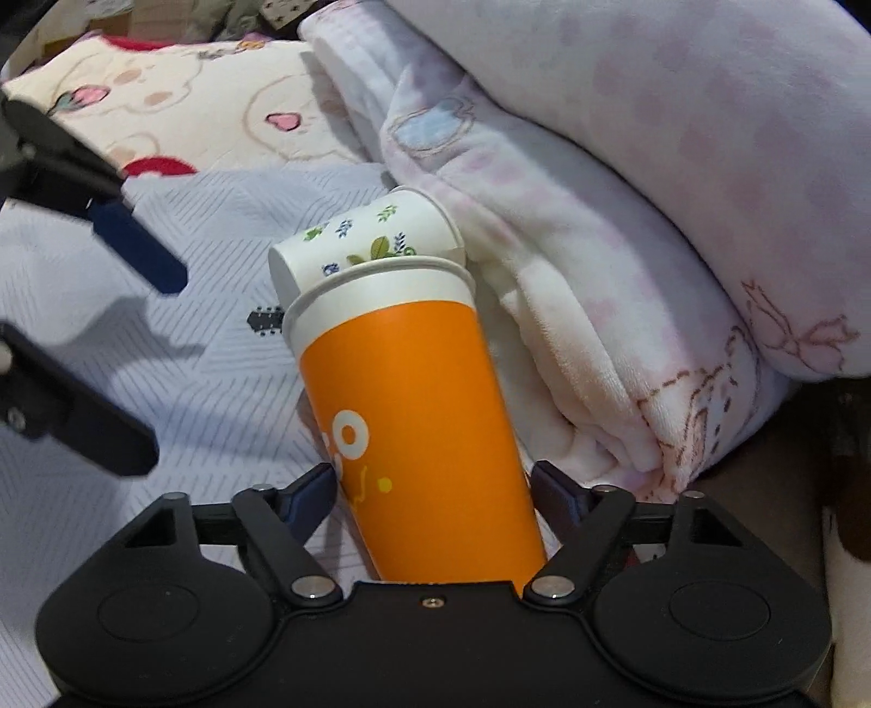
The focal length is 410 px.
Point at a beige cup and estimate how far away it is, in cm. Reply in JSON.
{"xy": [406, 222], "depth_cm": 17.9}
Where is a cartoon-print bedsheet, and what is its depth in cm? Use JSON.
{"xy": [179, 109], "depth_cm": 28.1}
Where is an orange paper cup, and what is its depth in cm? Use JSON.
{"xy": [388, 345], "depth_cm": 11.8}
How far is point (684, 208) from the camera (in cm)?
14.4
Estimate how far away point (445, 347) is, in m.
0.123
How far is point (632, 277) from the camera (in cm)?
15.9
